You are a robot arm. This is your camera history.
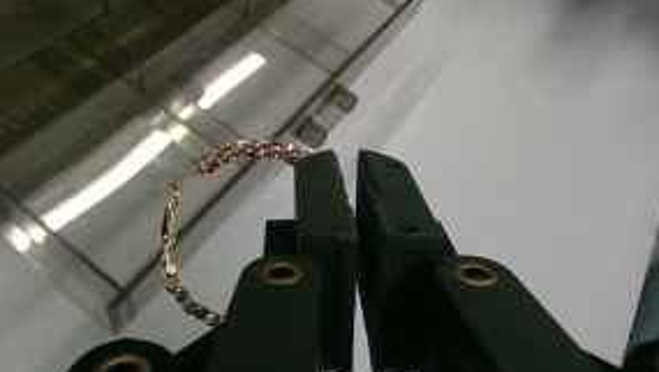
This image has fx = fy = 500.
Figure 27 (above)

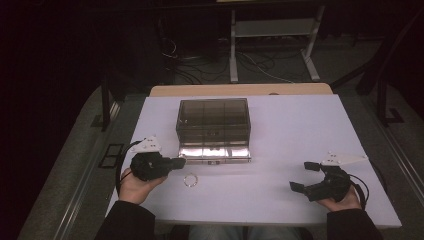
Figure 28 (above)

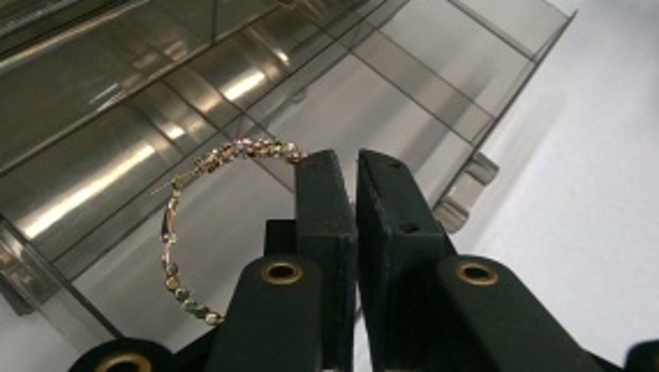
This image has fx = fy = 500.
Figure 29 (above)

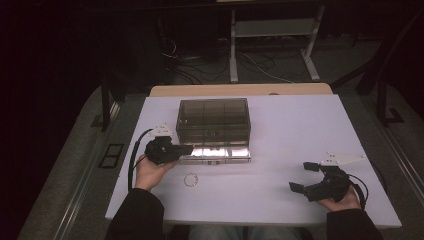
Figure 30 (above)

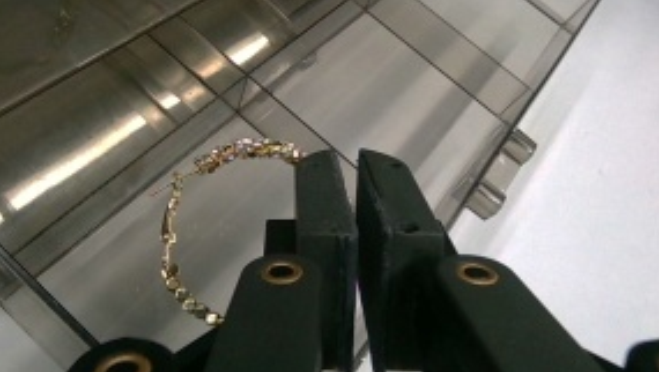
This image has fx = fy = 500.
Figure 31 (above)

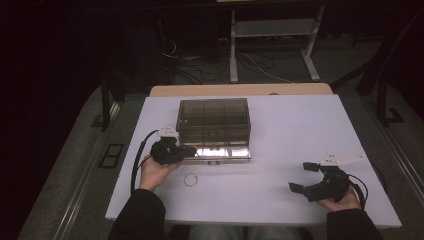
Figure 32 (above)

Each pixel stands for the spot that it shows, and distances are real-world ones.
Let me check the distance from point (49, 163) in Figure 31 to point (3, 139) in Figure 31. ~1.8 centimeters
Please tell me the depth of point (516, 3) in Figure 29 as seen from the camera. ~23.1 centimeters
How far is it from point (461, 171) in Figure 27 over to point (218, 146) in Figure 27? ~12.9 centimeters
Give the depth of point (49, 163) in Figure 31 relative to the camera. ~16.7 centimeters
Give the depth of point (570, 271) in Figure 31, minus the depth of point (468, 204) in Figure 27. -6.1 centimeters
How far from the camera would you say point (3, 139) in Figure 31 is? ~16.6 centimeters
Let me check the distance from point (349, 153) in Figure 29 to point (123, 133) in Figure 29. ~10.1 centimeters
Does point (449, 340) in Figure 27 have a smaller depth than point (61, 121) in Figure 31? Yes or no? yes
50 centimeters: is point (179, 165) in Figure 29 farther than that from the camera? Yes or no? no
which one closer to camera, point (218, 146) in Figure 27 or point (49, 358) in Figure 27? point (49, 358) in Figure 27
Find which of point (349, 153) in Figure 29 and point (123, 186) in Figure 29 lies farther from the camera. point (349, 153) in Figure 29
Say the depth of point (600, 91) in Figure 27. ~33.4 centimeters
